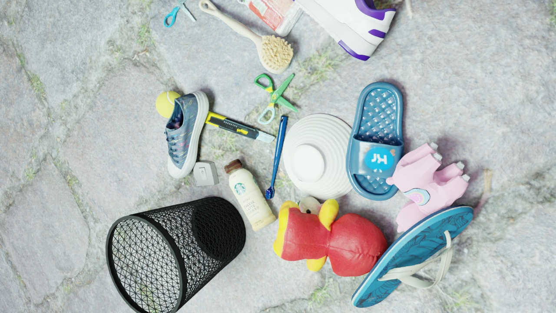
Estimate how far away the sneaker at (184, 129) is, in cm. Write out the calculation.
Opposite edges: (196, 90), (174, 178)
Real span across the line of sight: about 21.1 cm
Apparent span = sqrt((196 - 174)^2 + (178 - 90)^2) = 91 px
Focal length: about 400 px
Distance = focal length * real span / apparent span = 400 * 21.1 / 91 = 92.7 cm
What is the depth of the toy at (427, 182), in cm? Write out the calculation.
Opposite edges: (396, 218), (469, 176)
Real span across the line of sight: about 14.3 cm
Apparent span = sqrt((469 - 396)^2 + (218 - 176)^2) = 84 px
Distance = focal length * real span / apparent span = 400 * 14.3 / 84 = 68.1 cm
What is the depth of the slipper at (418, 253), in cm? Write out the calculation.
Opposite edges: (353, 305), (468, 206)
Real span across the line of sight: about 26.7 cm
Apparent span = sqrt((468 - 353)^2 + (305 - 206)^2) = 152 px
Distance = focal length * real span / apparent span = 400 * 26.7 / 152 = 70.3 cm
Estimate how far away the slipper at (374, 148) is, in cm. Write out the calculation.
Opposite edges: (385, 81), (368, 199)
Real span across the line of sight: about 21.0 cm
Apparent span = sqrt((385 - 368)^2 + (199 - 81)^2) = 119 px
Distance = focal length * real span / apparent span = 400 * 21.0 / 119 = 70.6 cm
